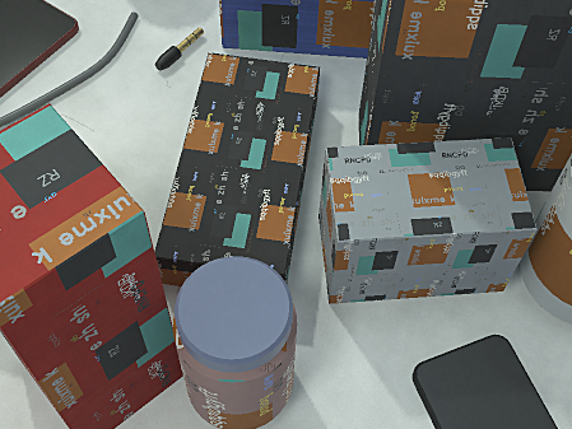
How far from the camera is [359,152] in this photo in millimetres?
509

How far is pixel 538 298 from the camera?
542 mm

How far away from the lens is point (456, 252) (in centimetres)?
50.0

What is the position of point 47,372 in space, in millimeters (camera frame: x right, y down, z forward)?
(-112, 74, 395)

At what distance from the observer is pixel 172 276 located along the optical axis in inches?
21.38

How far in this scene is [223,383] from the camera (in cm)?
42.8

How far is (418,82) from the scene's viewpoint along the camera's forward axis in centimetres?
49.8

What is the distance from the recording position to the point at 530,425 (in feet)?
1.643

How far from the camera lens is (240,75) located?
600 mm

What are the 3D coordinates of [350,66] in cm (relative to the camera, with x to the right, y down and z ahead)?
(5.2, -11.9, 65.7)

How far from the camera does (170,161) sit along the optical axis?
1.991 feet
